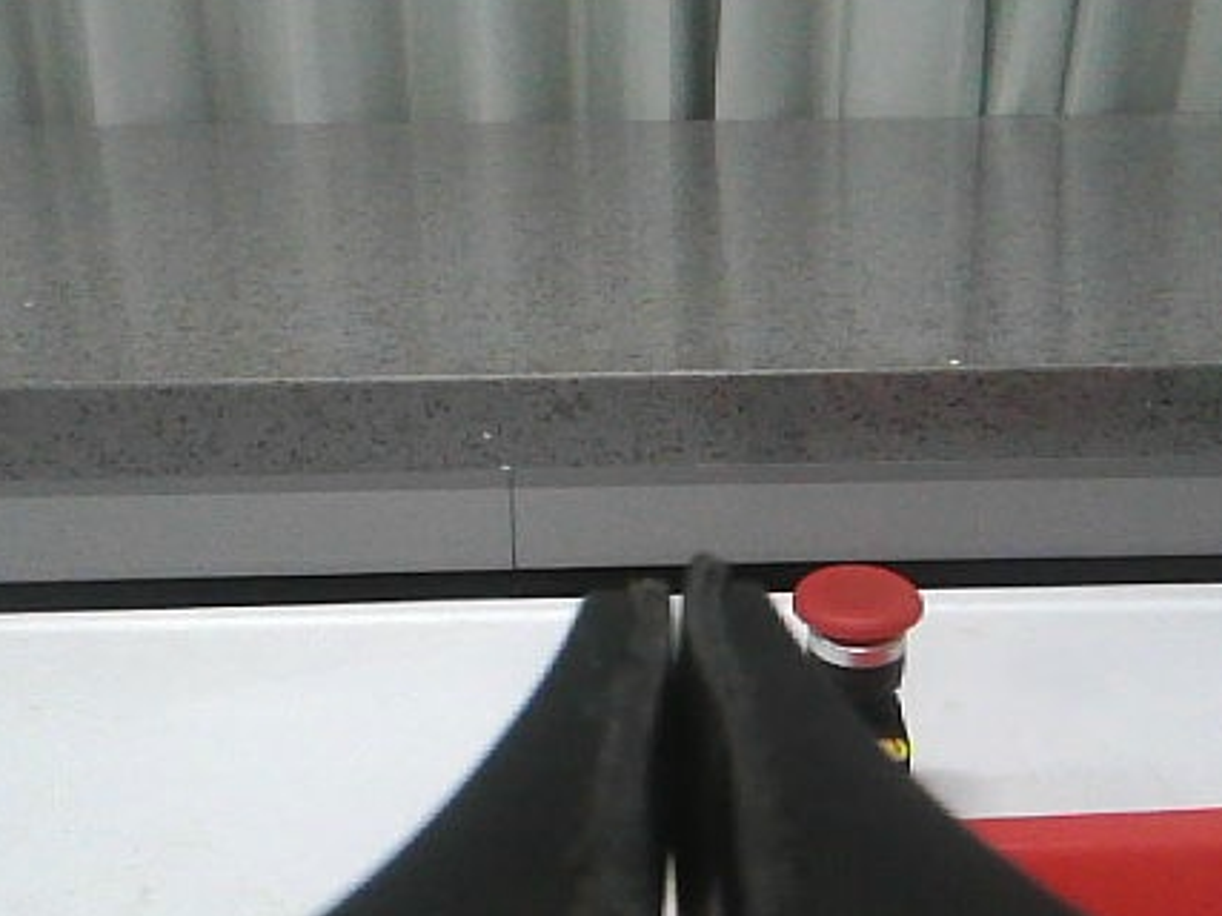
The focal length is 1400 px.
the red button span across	0.04 meters
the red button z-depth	0.41 meters
